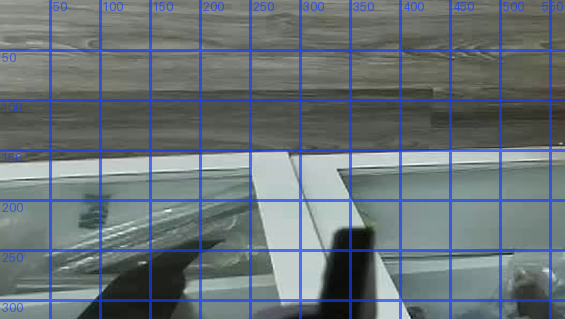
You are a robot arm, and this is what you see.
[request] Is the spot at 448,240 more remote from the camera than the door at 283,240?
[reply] yes
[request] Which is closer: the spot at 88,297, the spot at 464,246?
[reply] the spot at 88,297
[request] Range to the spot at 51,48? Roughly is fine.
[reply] 1.3 m
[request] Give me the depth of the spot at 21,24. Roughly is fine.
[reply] 1.3 m
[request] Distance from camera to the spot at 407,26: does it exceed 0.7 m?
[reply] yes
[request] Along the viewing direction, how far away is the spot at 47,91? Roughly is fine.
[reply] 1.3 m
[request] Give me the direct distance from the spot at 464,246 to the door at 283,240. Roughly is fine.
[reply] 0.4 m
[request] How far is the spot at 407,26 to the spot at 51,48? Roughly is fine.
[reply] 0.6 m
